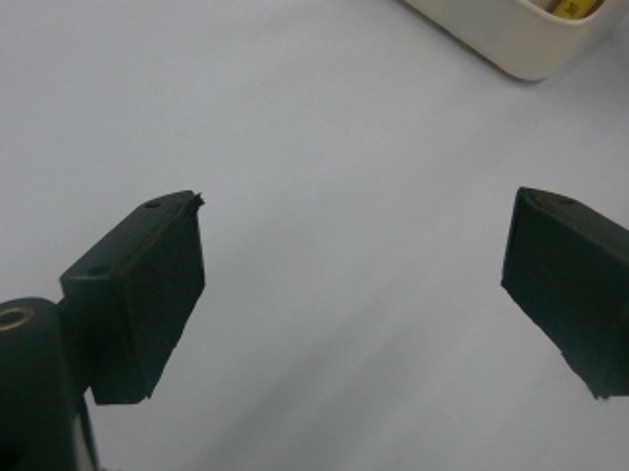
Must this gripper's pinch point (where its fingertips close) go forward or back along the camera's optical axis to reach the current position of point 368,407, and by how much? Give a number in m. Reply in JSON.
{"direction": "forward", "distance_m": 0.062}

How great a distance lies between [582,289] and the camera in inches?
3.15

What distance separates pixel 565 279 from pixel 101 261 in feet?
0.290

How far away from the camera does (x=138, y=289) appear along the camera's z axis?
7.7cm

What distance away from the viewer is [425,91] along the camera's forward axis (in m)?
0.268

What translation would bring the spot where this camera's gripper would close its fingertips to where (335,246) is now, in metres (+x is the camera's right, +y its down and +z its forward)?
(0.002, 0.010, 0.098)

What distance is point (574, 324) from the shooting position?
0.271ft

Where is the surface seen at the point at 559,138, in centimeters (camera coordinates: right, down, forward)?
(15.2, -6.0, 25.8)

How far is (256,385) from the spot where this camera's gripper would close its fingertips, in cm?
9.4

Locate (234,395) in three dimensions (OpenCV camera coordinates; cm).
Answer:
(-3.1, 6.2, 16.7)

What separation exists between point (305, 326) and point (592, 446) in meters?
0.127

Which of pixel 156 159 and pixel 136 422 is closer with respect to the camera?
pixel 136 422

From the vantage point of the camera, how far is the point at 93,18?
27.2 cm

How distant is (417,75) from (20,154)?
230mm

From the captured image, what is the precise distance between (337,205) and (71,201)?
127 mm

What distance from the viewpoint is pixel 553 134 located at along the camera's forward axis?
0.260 metres

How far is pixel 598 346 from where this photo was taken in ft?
0.254

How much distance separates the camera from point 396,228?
21.3 cm

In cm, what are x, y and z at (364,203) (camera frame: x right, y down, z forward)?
(2.6, -1.7, 22.0)

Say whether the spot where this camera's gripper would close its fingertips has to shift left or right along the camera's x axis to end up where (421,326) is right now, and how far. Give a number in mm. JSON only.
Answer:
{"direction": "right", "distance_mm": 39}

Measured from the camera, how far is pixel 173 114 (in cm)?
23.8

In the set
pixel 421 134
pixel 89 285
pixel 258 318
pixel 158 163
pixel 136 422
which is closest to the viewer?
pixel 89 285

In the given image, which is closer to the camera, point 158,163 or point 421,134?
point 158,163

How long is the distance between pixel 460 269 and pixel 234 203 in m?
0.115

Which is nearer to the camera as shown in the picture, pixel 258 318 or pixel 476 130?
pixel 258 318

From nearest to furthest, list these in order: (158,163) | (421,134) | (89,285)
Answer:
(89,285) < (158,163) < (421,134)

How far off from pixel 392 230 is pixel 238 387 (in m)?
0.103
